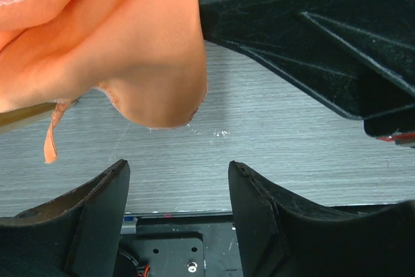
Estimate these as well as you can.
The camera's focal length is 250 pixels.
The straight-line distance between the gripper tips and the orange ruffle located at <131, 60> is 77 mm.
